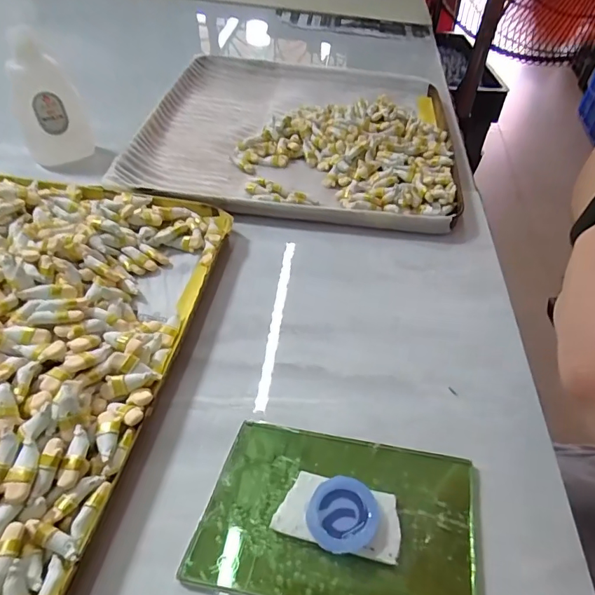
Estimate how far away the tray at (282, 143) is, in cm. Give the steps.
Edges: (108, 168), (463, 209)
Real size ≈ 29.4 cm
Apparent size = √((463 − 108)² + (209 − 168)²) = 357 px
Focal length ≈ 450 px
Depth = focal length × real size ÷ apparent size = 450 × 29.4 ÷ 357 = 37.1 cm
